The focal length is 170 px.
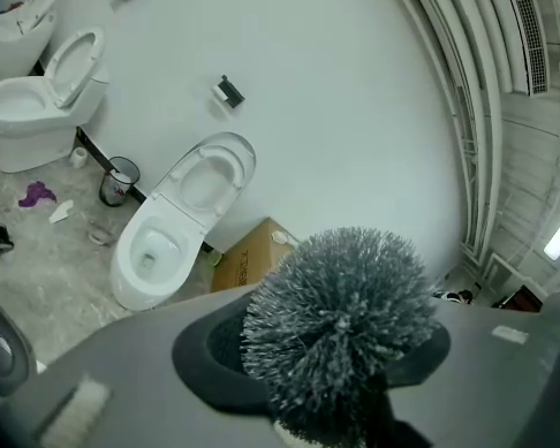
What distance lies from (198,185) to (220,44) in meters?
0.834

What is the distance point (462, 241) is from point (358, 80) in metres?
3.313

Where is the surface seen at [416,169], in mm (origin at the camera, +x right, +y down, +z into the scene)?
(1256, -476, 1249)

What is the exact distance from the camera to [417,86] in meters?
0.827

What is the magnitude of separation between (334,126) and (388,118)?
1.513ft

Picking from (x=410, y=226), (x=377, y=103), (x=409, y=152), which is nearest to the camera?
(x=377, y=103)

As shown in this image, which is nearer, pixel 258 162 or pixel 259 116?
pixel 259 116

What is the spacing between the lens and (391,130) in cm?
103.5

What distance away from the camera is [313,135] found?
1036 millimetres

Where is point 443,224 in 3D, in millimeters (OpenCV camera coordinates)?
(2177, 83, 1747)

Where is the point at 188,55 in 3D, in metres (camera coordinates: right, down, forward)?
(-0.590, -0.926, 0.699)

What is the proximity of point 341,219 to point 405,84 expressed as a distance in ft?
4.058

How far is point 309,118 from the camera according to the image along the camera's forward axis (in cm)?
97.0

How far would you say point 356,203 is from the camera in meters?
1.372

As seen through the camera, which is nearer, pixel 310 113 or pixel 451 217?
pixel 310 113

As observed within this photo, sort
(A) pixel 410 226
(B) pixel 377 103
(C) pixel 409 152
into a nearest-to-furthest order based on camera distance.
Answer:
(B) pixel 377 103 → (C) pixel 409 152 → (A) pixel 410 226

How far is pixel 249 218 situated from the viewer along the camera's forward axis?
1.342 meters

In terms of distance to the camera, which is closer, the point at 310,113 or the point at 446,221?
the point at 310,113

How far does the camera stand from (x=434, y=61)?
0.628m

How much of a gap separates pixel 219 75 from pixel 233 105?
203 mm

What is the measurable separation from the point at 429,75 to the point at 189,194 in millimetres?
1964

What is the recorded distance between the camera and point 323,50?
72.5cm

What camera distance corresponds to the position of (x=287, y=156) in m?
1.103
